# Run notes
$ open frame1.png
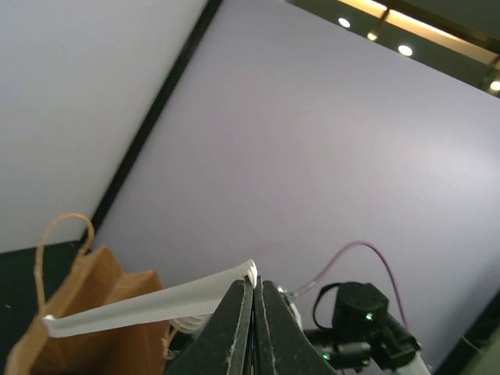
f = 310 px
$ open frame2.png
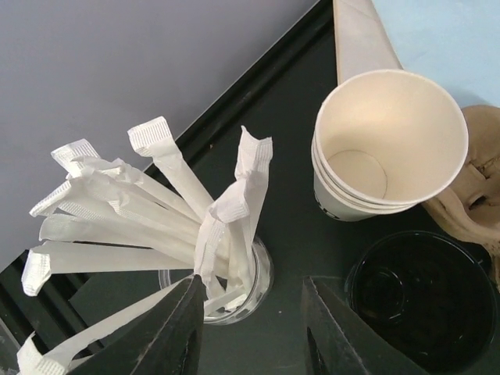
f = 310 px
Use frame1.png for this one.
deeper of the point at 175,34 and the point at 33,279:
the point at 175,34
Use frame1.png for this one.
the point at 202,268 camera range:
90.2 centimetres
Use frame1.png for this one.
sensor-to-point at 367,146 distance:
79.2 centimetres
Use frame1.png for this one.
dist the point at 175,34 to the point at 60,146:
43.0 centimetres
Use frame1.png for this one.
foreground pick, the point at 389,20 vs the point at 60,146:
the point at 60,146
